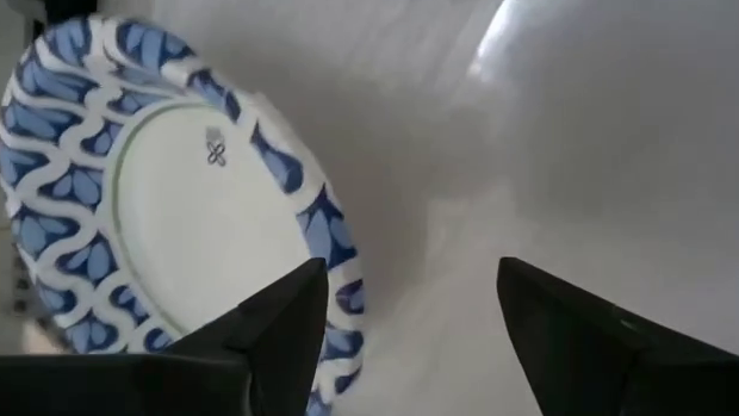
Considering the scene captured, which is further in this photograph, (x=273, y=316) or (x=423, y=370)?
(x=423, y=370)

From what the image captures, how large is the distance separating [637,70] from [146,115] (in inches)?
7.46

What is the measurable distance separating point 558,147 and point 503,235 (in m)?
0.036

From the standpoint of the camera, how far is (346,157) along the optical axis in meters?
0.153

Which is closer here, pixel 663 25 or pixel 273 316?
pixel 273 316

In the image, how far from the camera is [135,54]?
12.1 cm

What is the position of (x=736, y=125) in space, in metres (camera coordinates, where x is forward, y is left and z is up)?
(0.105, -0.103, 0.023)

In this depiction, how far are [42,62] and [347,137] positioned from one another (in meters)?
0.112

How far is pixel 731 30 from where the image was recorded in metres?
0.100

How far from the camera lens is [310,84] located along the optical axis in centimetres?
14.9

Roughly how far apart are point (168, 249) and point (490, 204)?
6.45 inches

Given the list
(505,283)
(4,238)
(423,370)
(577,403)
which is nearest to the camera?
(577,403)

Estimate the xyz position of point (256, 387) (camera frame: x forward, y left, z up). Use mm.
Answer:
(62, 18, -29)

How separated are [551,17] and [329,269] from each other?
100 millimetres

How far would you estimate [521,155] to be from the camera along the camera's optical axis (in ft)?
0.424

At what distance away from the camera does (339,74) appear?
0.144 m

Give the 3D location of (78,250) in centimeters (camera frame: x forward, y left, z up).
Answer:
(19.3, 14.5, -2.1)

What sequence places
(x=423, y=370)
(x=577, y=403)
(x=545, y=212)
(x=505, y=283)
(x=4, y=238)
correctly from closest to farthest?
(x=577, y=403) → (x=505, y=283) → (x=545, y=212) → (x=423, y=370) → (x=4, y=238)

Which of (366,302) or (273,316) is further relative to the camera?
(366,302)

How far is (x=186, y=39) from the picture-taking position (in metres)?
0.163

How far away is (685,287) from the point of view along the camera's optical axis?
0.399 feet

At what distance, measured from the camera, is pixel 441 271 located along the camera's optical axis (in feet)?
0.500

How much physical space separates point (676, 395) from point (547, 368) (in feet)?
0.106
